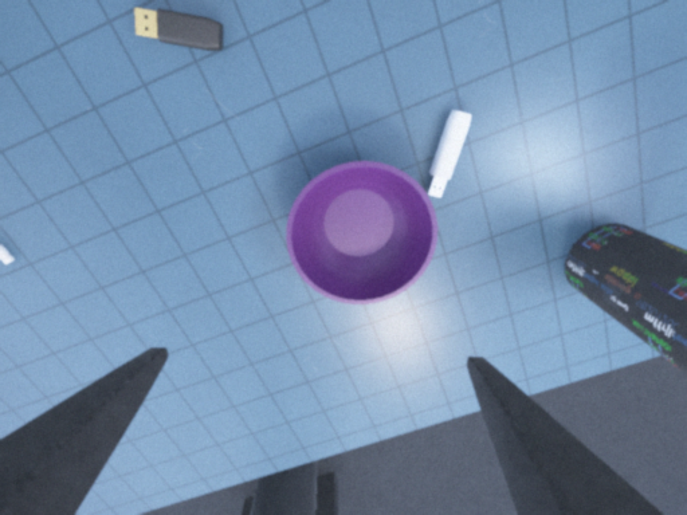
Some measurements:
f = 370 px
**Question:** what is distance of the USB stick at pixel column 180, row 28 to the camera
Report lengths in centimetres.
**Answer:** I'd say 18.8 centimetres.

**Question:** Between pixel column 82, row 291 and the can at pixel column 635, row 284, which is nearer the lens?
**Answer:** The can at pixel column 635, row 284, by the look of it.

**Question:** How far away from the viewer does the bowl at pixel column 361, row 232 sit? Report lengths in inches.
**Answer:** That's 9.5 inches.

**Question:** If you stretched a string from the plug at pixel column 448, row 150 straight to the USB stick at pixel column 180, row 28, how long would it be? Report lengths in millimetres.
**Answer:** The distance is about 158 millimetres.

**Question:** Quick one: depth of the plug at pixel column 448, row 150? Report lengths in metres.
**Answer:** Roughly 0.215 metres.

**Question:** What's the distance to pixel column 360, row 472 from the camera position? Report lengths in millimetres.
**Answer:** Close to 1673 millimetres.

